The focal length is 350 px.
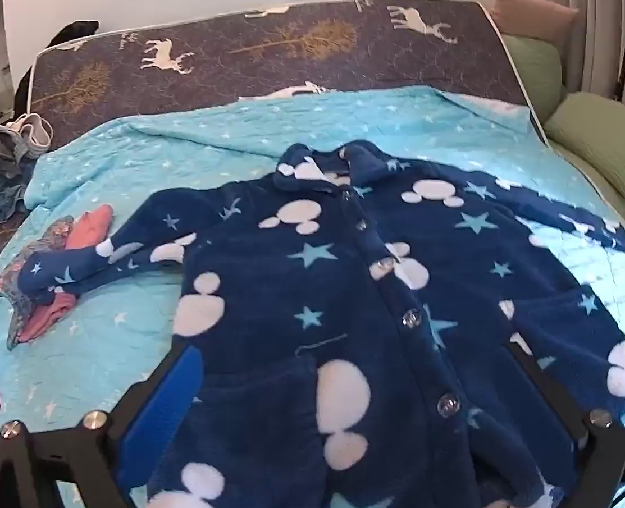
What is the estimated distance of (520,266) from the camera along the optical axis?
1.045 feet

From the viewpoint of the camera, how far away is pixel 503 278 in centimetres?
30.8

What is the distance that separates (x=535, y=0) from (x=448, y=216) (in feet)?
4.117

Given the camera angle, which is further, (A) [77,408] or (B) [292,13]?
(B) [292,13]

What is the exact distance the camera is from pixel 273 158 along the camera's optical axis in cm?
82.0

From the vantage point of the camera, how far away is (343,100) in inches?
35.56

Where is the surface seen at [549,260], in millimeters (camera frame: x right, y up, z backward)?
(264, -8, -322)

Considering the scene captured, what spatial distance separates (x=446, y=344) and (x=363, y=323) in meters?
0.070

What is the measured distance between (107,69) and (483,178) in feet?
4.330

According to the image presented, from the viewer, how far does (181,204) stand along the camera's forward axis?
42.7 centimetres

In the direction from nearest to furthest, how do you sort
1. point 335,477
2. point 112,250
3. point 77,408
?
1. point 335,477
2. point 77,408
3. point 112,250

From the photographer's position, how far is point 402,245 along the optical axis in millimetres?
369

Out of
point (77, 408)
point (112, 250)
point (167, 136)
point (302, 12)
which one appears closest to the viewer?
point (77, 408)

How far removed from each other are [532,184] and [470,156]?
14.8 centimetres

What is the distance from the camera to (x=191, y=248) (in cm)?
37.3

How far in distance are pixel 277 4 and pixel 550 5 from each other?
111.2 cm

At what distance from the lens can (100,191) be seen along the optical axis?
0.789m

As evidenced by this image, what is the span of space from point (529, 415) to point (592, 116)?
1.303 meters

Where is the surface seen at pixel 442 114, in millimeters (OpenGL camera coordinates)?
(371, 408, -900)

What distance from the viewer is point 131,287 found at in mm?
385

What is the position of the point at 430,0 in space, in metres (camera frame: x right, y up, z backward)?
(0.442, 1.016, -1.045)

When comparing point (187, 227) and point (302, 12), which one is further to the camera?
point (302, 12)

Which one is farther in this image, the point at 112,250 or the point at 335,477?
the point at 112,250
